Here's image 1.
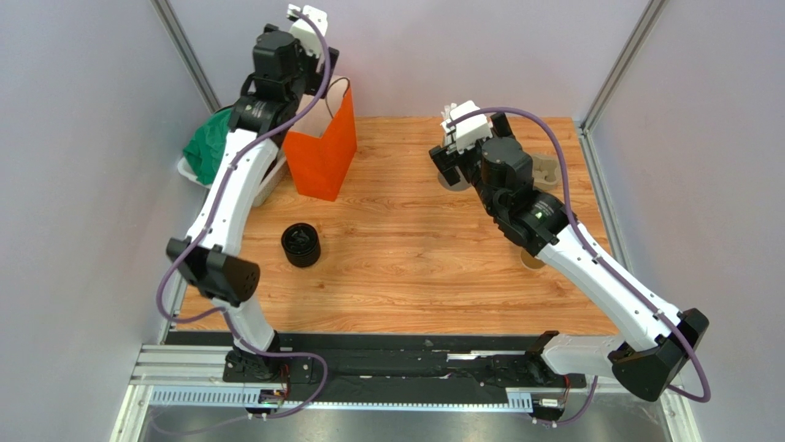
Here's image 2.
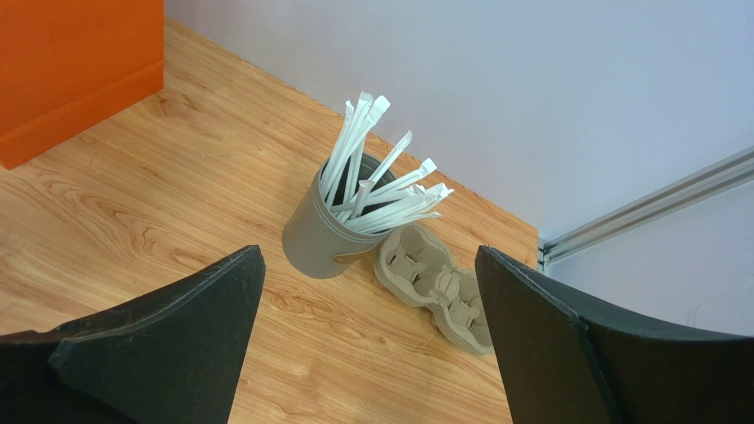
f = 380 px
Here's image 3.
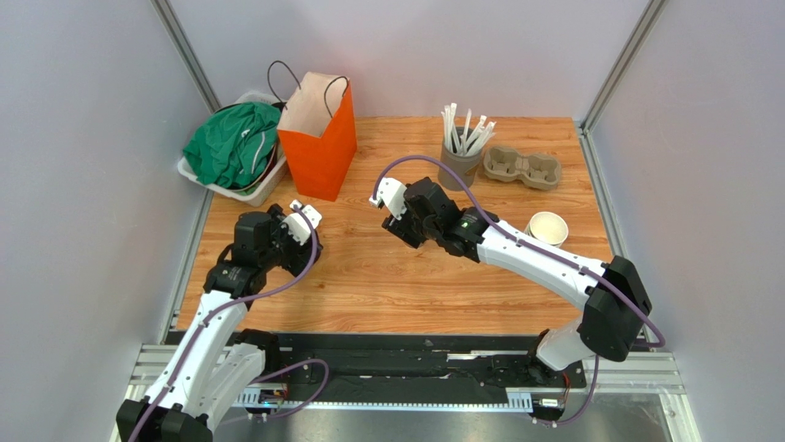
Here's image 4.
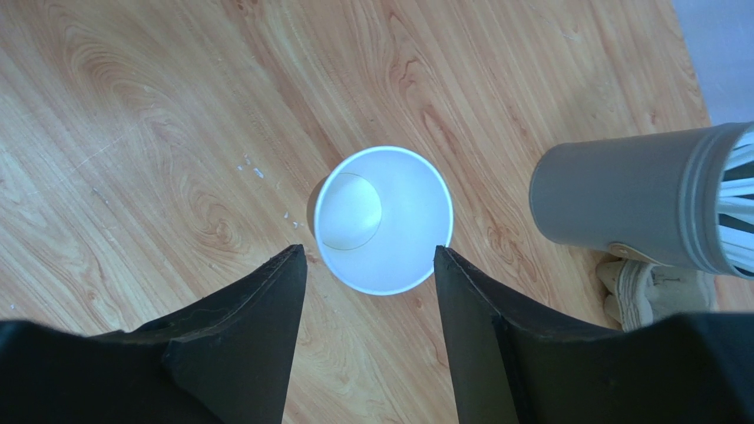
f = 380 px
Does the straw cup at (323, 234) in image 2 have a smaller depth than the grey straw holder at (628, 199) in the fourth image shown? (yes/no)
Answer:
no
